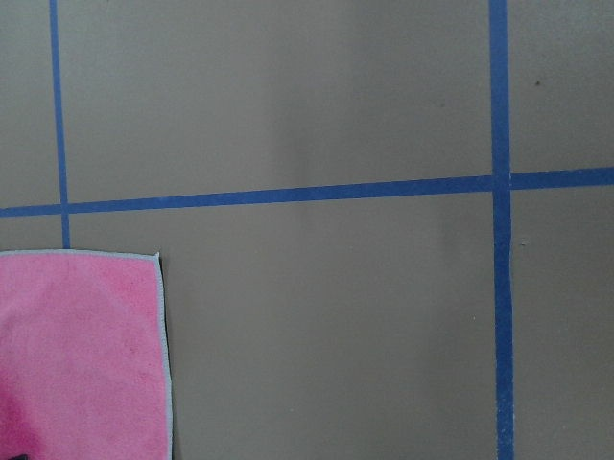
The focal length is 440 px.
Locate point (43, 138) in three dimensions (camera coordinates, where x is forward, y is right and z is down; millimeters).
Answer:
(444, -265, -91)

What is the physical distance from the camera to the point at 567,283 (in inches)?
10.26

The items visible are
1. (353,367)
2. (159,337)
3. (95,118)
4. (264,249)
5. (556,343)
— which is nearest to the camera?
(556,343)

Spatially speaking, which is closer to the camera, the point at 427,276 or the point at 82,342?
the point at 427,276

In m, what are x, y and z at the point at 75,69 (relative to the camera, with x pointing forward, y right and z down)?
(0.422, -0.222, -0.152)

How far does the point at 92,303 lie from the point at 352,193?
27.7 cm

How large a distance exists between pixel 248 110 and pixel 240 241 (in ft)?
0.34

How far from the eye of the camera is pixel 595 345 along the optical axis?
25.6cm

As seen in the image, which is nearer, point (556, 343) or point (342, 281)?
point (556, 343)

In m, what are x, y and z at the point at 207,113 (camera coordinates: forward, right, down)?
(0.361, -0.081, -0.094)

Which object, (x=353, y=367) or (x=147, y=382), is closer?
(x=353, y=367)

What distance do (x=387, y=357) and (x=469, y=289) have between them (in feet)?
0.24

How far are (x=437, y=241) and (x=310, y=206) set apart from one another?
0.310 feet

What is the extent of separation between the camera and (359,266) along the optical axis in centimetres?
31.3

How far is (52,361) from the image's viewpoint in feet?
1.47

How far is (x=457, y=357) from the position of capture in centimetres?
28.9

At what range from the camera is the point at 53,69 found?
1.424 ft

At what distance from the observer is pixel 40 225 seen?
45.1 cm

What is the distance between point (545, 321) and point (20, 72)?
52.5 centimetres

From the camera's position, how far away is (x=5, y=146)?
0.47 metres

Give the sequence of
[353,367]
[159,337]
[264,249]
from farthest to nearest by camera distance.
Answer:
1. [159,337]
2. [264,249]
3. [353,367]

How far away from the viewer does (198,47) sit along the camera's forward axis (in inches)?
14.25

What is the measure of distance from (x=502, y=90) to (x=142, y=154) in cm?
29.2
